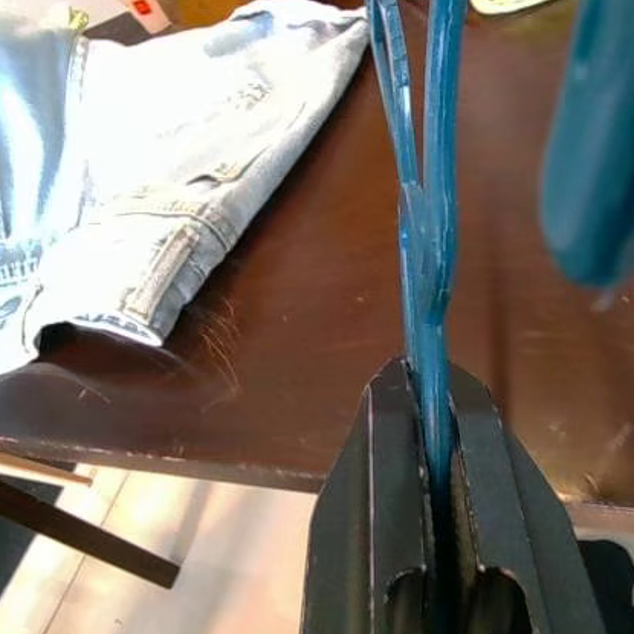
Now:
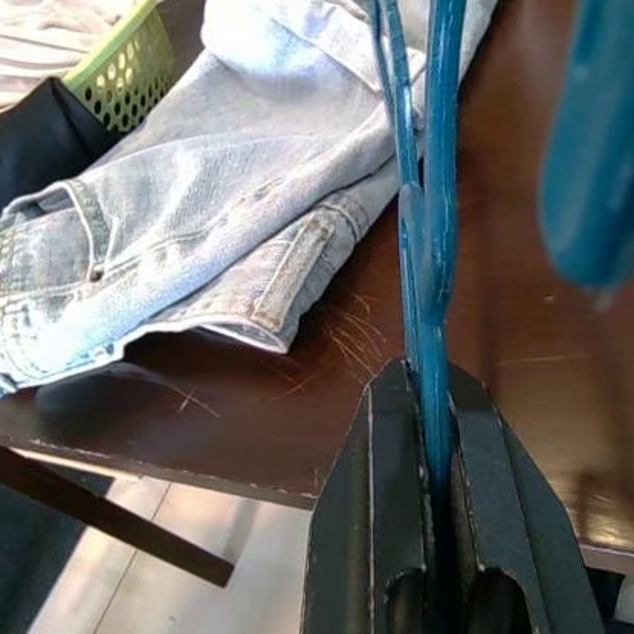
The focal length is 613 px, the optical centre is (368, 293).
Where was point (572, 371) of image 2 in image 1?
[365, 351]
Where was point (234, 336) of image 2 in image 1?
[123, 334]
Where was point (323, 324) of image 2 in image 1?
[194, 321]
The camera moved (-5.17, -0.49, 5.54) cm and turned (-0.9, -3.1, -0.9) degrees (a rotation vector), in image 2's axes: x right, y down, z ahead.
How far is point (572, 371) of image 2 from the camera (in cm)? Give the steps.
Same point in image 1: (365, 351)
Lens distortion: small
Corrected for the turn = (365, 351) rotated by (0.9, 3.1, 0.9) degrees = (397, 342)
Parallax in x = 397 - 572 = -175 px
Pixels from centre = 397 - 368 = 29 px
Depth = (focal length · move right - pixels from centre · move ahead) / parallax = (613 · (-5.17) - 29 · 5.54) / (-175) = (-3169.21 - 160.66) / (-175) = -3329.87 / (-175) = 19.0 cm
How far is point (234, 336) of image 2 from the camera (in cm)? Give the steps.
Same point in image 1: (123, 334)
Lens distortion: small
Corrected for the turn = (123, 334) rotated by (0.9, 3.1, 0.9) degrees = (160, 320)
Parallax in x = 160 - 234 = -74 px
Pixels from centre = 160 - 368 = -208 px
Depth = (focal length · move right - pixels from centre · move ahead) / parallax = (613 · (-5.17) - (-208) · 5.54) / (-74) = (-3169.21 - (-1152.32)) / (-74) = -2016.89 / (-74) = 27.3 cm
